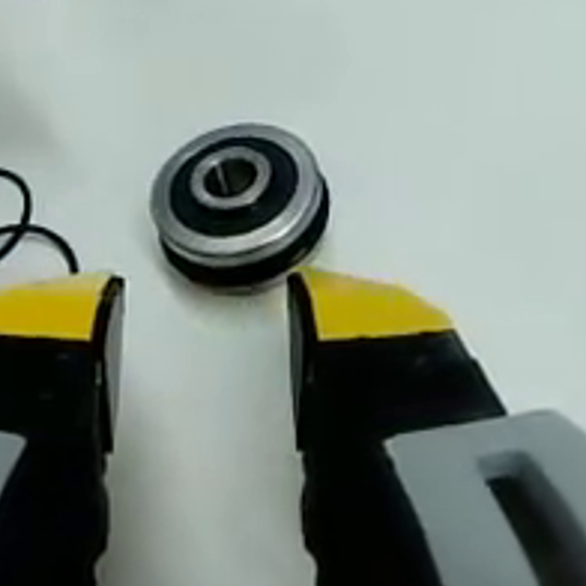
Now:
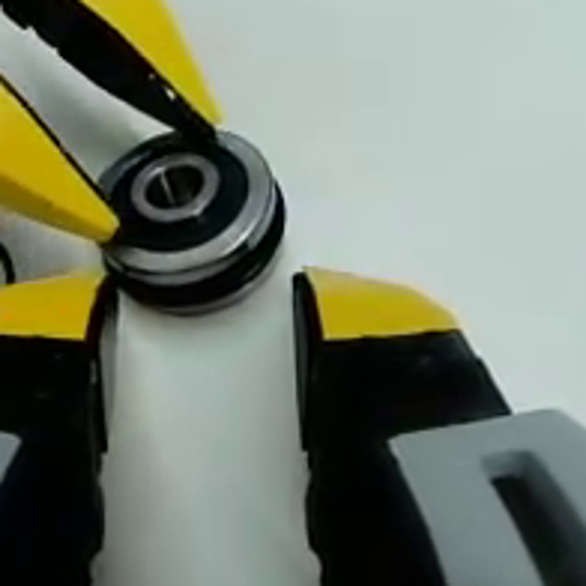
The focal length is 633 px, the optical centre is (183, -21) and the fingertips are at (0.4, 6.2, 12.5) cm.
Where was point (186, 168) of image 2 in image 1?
[239, 161]
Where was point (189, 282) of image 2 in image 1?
[245, 264]
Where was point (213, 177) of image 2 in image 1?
[265, 169]
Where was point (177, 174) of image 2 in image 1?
[231, 166]
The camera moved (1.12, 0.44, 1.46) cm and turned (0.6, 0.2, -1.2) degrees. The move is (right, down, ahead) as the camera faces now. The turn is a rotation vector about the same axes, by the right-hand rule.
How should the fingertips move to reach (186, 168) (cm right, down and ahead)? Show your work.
Same point in image 1: (239, 161)
Lens distortion: small
With the camera's turn undone = (239, 161) rotated by (-0.6, -0.2, 1.2) degrees = (233, 169)
Parallax in x = 233 - 186 = 47 px
Pixels from centre = 233 - 183 = 50 px
Depth = (focal length * move right - pixels from centre * move ahead) / parallax = (633 * 1.12 - 50 * 1.46) / 47 = (708.96 - 73) / 47 = 635.96 / 47 = 13.5 cm
Right of the camera ≈ 0.1 cm
Down from the camera ≈ 4.2 cm
From the fingertips = (right, down, depth) - fingertips = (0.1, 4.2, 13.5) - (0.4, 6.2, 12.5) = (-0.3, -2.0, 1.0) cm
If I closed now, would that point be between the fingertips? no
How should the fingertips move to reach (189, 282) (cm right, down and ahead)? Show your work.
Same point in image 1: (245, 264)
Lens distortion: too large to triangulate
Depth ≈ 11.7 cm
Right of the camera ≈ 0.1 cm
Down from the camera ≈ 6.1 cm
From the fingertips = (right, down, depth) - fingertips = (0.1, 6.1, 11.7) - (0.4, 6.2, 12.5) = (-0.3, -0.1, -0.8) cm
If I closed now, would that point be between the fingertips? yes
